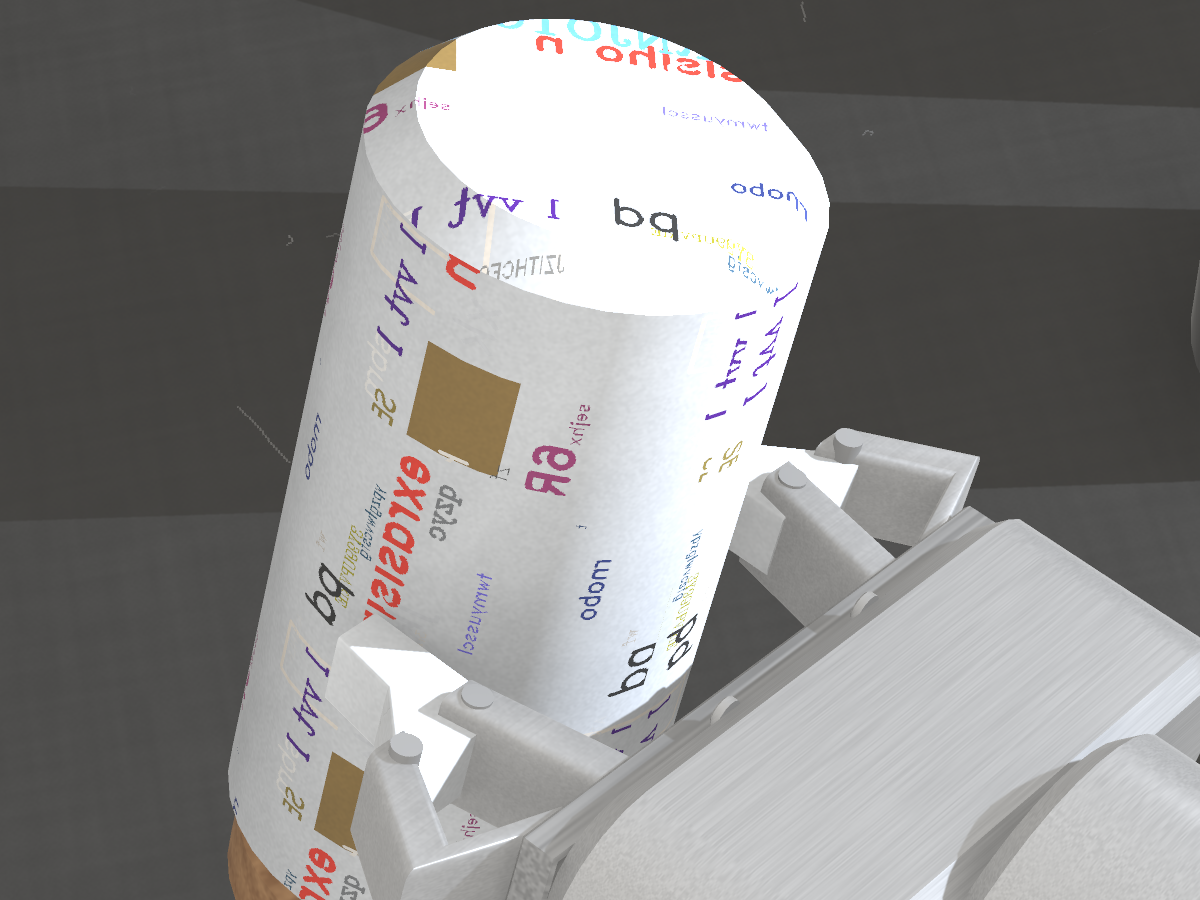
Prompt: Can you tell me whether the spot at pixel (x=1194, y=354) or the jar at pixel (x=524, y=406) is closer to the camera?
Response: the jar at pixel (x=524, y=406)

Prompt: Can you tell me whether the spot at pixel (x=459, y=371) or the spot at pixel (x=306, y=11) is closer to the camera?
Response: the spot at pixel (x=459, y=371)

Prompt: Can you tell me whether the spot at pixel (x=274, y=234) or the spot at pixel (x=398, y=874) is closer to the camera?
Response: the spot at pixel (x=398, y=874)

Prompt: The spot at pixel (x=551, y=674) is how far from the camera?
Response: ~52.6 cm

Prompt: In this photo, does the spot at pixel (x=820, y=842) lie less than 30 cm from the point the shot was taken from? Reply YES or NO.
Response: NO

